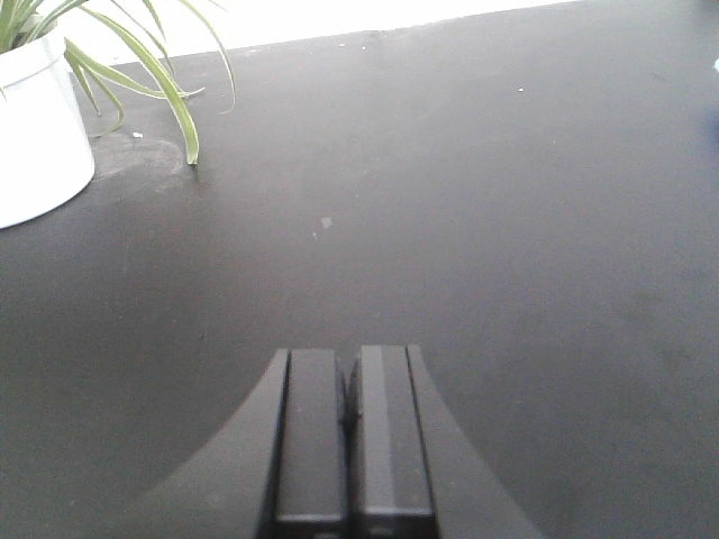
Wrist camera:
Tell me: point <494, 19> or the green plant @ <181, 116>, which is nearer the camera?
the green plant @ <181, 116>

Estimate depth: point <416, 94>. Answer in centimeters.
approximately 57.0 centimeters

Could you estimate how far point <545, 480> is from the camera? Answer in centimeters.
approximately 22.8 centimeters

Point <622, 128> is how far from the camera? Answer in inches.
approximately 17.9 inches

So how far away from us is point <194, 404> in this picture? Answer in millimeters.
approximately 281 millimeters

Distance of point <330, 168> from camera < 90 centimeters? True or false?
true

